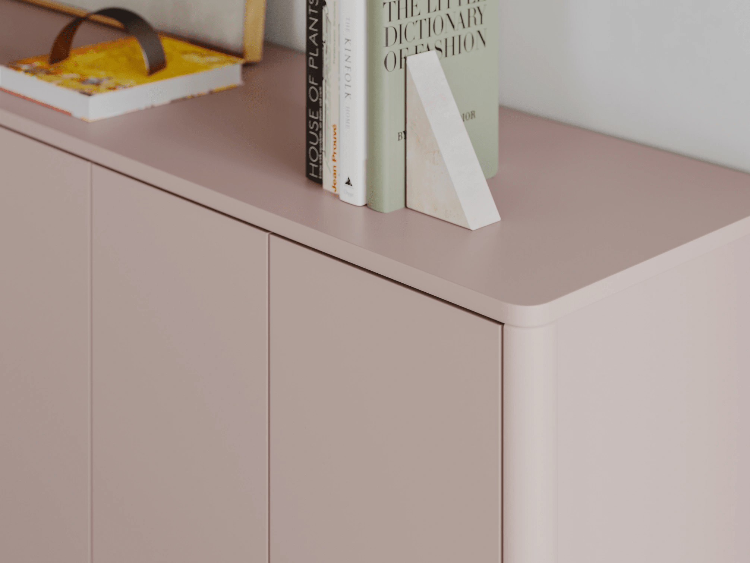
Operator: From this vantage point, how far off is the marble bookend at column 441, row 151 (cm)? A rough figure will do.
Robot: Somewhere near 137 cm.
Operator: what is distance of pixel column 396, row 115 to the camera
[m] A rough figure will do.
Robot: Approximately 1.39 m.
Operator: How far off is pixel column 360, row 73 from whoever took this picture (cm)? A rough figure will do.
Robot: The depth is 139 cm.
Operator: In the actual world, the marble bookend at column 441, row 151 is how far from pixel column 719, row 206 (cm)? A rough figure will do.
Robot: Approximately 27 cm.
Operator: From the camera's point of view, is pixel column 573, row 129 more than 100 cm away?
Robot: Yes.
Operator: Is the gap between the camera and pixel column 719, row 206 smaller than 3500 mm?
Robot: Yes.
